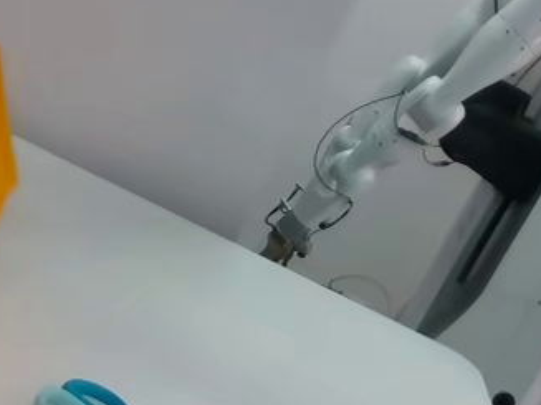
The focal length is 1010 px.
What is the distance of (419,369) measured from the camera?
2.309 ft

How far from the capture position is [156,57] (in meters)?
0.784

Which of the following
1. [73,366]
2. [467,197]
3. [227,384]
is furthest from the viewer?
[467,197]

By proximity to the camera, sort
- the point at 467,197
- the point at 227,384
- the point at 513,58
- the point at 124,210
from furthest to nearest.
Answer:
the point at 467,197 → the point at 513,58 → the point at 124,210 → the point at 227,384

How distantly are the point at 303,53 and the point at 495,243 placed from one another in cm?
129.7

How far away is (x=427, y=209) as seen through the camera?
7.772 ft

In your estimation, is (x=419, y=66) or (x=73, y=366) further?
(x=419, y=66)

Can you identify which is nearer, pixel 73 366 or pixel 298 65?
pixel 73 366

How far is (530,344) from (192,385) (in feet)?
5.110

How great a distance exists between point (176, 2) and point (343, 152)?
4.049 feet

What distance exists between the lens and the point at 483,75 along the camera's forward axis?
1.849 m

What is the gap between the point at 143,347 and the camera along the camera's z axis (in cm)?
53.1

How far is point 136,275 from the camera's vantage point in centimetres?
62.1

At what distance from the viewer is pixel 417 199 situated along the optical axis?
2367 millimetres

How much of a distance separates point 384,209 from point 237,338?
5.910ft

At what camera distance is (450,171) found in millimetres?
2340

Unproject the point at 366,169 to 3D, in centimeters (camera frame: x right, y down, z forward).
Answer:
(18.1, -6.3, 194.5)

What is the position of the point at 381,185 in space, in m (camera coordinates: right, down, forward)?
(0.255, -0.038, 2.370)

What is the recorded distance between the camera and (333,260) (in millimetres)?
2426

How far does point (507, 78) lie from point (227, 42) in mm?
1287

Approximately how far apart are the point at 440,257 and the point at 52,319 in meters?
1.699

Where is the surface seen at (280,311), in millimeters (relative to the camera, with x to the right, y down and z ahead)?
(7, 74, 679)

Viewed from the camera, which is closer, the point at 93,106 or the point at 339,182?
the point at 93,106
